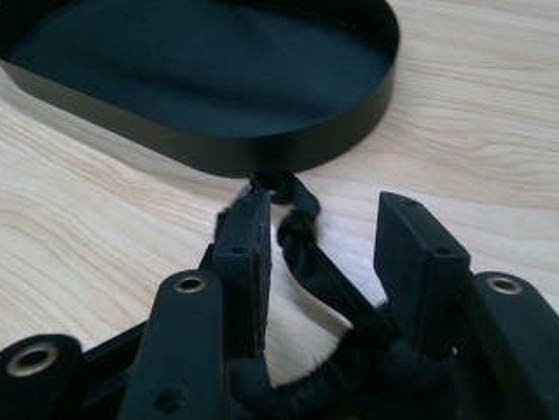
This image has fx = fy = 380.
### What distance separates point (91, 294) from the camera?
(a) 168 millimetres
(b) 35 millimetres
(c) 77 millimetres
a

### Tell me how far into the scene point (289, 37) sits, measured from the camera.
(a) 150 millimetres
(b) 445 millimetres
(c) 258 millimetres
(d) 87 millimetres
c

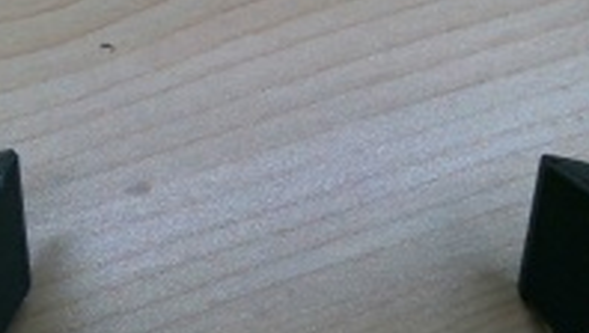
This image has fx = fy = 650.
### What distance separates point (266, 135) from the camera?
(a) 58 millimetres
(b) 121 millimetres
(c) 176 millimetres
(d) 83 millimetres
b

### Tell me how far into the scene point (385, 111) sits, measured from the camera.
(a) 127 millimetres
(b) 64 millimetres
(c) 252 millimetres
a

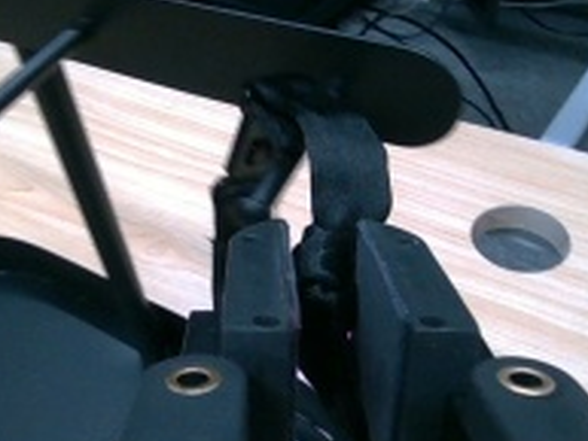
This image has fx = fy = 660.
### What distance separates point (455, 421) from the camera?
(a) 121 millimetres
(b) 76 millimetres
b

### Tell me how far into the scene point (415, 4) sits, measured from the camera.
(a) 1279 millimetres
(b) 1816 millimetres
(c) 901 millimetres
b

